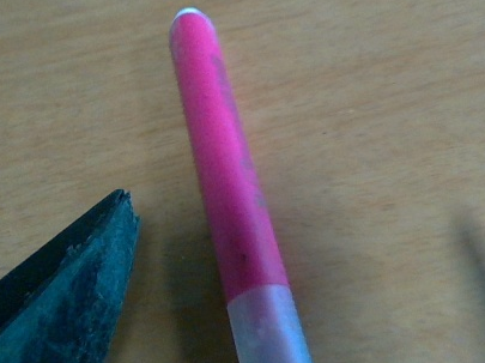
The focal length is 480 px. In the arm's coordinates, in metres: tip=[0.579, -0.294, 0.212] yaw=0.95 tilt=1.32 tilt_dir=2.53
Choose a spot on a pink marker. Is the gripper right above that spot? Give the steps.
Pink marker: pixel (273, 356)
Going straight down, the gripper lands at: (311, 274)
Offset right in the image ≈ -0.009 m
Offset up in the image ≈ -0.024 m
Image right, in the arm's axes = (cos(yaw), sin(yaw)) = (cos(0.95), sin(0.95)) = (0.582, 0.813)
Image up, in the arm's axes = (-sin(yaw), cos(yaw)) = (-0.813, 0.582)
Move = offset right × image right + offset up × image up = -0.009 × (0.582, 0.813) + (-0.024) × (-0.813, 0.582) = (0.014, -0.021) m
Goal = tip + move = (0.579, -0.294) + (0.014, -0.021) = (0.593, -0.315) m
Length of the move = √(0.014² + (-0.021)²) = 0.025 m
Lined up (within 0.02 m)? 0.025 ≥ 0.02, so no
